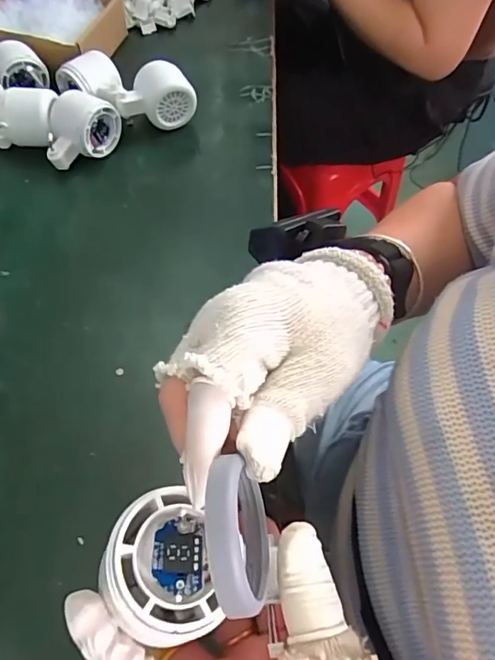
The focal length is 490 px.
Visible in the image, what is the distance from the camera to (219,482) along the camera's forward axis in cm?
19.3

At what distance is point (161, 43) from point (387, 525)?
66.1 cm

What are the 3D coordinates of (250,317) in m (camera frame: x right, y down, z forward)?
(0.001, -0.006, 0.218)

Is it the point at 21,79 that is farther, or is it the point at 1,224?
the point at 21,79

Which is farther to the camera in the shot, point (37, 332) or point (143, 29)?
point (143, 29)

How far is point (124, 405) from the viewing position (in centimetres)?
37.9

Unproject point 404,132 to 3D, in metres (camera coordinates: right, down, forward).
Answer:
(0.316, -0.400, 0.974)

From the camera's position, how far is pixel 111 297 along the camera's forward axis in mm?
425

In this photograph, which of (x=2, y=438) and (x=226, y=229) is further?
(x=226, y=229)

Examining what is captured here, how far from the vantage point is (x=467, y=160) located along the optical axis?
7.598 ft

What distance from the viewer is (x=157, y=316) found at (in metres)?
0.418

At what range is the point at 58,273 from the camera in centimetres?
44.2

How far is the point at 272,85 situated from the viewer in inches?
23.64

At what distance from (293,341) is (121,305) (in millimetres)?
234

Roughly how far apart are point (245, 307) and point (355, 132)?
0.879 m

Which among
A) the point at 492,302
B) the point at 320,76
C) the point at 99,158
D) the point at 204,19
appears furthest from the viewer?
the point at 320,76

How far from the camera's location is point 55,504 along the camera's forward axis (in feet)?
1.120

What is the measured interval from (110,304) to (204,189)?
0.166m

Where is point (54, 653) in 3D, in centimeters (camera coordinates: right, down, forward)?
(-11.3, 18.6, 29.6)

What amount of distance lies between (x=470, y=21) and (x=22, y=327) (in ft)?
2.467

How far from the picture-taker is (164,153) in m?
0.527

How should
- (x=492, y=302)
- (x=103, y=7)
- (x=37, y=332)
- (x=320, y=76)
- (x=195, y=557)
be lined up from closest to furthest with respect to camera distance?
(x=195, y=557)
(x=492, y=302)
(x=37, y=332)
(x=103, y=7)
(x=320, y=76)

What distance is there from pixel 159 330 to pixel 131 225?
0.124 m
